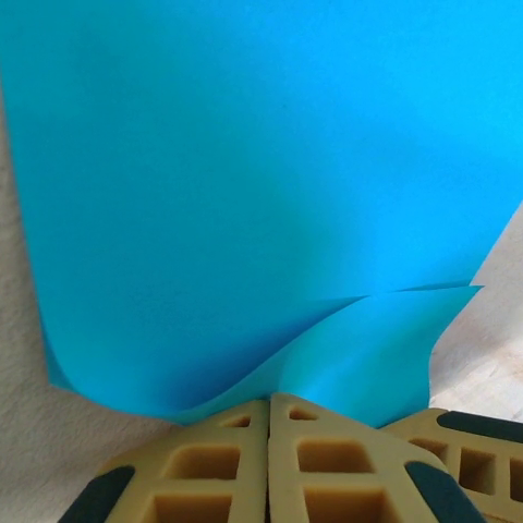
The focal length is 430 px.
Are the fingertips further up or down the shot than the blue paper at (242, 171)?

down

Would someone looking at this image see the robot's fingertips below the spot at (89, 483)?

no

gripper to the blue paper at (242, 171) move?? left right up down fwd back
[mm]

3 left, 58 up and 14 back

